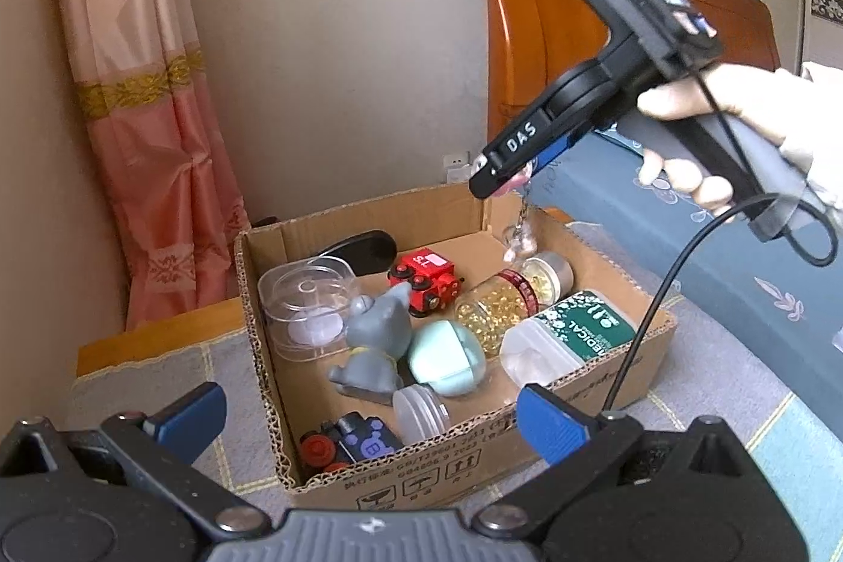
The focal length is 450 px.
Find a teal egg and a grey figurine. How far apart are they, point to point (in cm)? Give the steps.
Teal egg: pixel (446, 358), depth ≈ 28.2 cm
Grey figurine: pixel (376, 352), depth ≈ 26.9 cm
Difference in the image plane ≈ 4.5 cm
Depth difference = 28.2 - 26.9 = 1.3 cm
Distance = √(difference in the image plane² + depth difference²) = √(4.5² + 1.3²) = 4.7 cm
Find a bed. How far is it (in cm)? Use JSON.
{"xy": [738, 261], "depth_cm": 56.9}
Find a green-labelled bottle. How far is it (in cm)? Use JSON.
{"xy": [563, 340], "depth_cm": 25.9}
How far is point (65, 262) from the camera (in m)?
0.493
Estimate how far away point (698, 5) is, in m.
1.024
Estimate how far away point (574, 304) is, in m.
0.281
